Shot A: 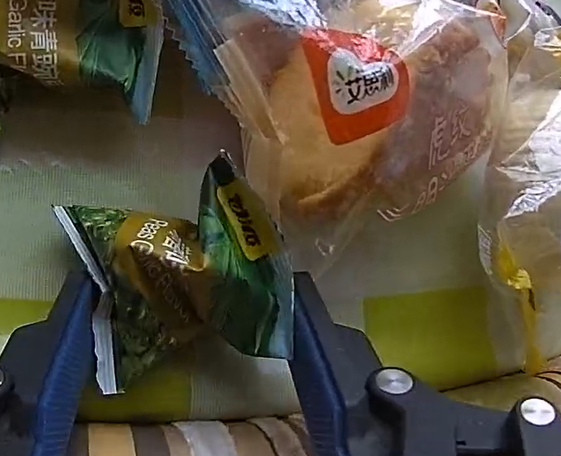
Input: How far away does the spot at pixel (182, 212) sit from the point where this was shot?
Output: 14.1 cm
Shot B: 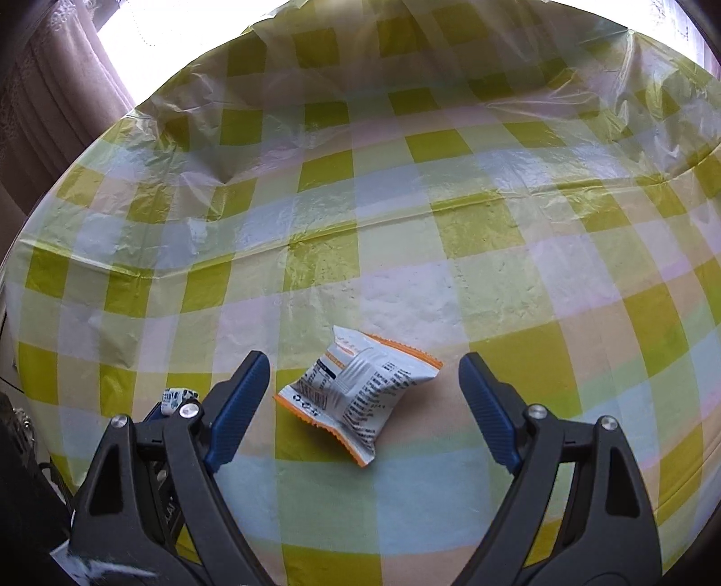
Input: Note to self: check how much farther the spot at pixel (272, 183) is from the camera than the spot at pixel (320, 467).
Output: 15.2 cm
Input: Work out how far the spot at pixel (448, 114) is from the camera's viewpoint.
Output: 26.9 cm
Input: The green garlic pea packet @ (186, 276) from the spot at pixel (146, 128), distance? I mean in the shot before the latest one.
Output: 5.4 cm
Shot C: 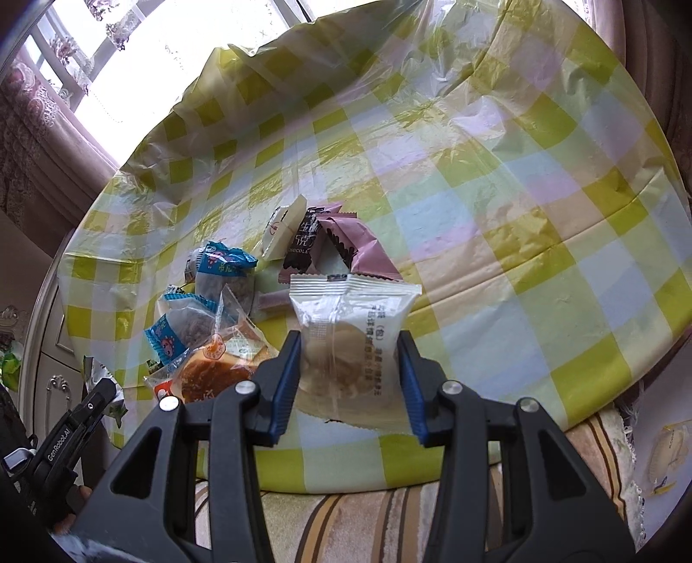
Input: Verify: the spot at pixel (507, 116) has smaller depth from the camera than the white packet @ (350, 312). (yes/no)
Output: No
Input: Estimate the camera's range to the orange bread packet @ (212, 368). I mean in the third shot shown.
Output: 15.6 cm
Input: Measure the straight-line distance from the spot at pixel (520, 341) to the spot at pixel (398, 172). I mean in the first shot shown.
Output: 10.5 cm
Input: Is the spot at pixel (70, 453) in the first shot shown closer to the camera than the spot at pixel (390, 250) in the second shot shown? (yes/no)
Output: Yes
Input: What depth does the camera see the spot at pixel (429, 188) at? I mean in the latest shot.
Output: 22.4 cm
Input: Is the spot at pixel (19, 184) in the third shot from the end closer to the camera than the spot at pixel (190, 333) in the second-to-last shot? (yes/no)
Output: Yes
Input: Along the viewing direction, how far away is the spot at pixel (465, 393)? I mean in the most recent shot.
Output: 7.4 cm
